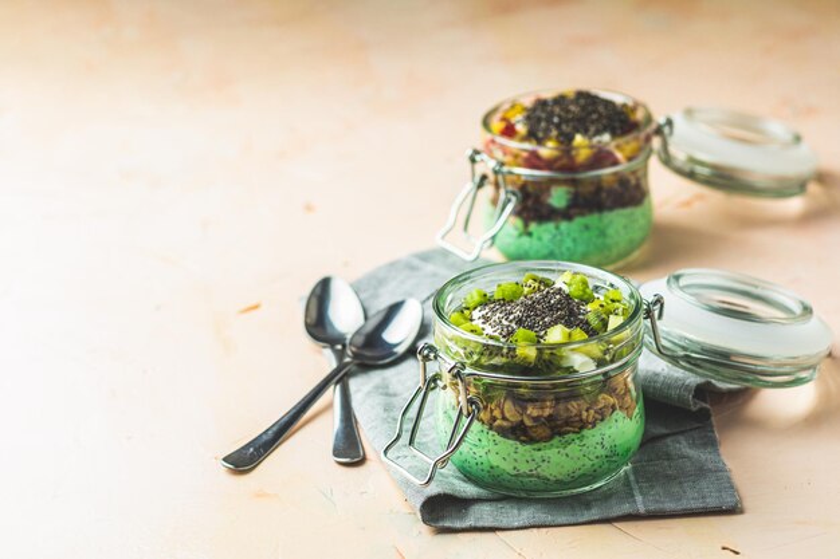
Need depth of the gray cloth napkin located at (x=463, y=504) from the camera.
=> 0.763 meters.
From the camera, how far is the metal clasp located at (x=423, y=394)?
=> Estimated at 0.769 meters.
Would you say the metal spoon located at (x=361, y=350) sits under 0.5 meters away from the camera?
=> Nope.
